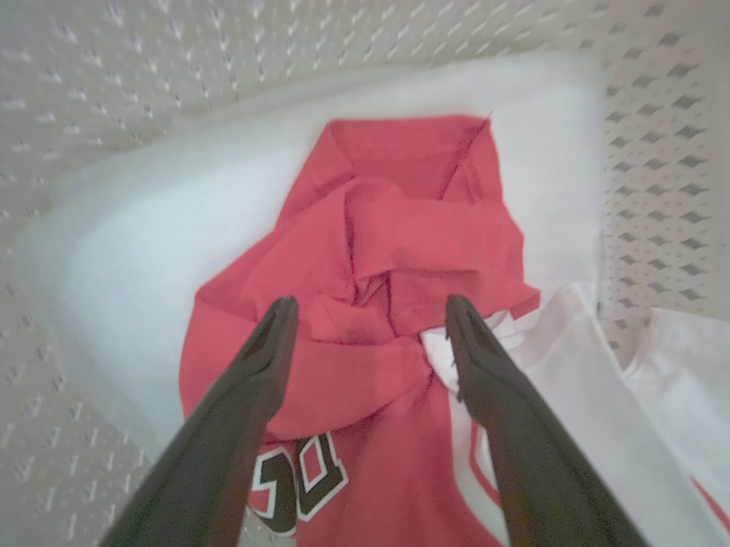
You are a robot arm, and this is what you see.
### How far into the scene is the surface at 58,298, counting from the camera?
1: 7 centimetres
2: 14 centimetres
2

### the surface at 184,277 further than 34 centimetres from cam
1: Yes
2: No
2

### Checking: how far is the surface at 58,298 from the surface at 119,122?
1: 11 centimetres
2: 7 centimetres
2

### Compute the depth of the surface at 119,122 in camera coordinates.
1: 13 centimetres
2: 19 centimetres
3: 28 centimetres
1

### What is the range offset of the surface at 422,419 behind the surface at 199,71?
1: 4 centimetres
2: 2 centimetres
1

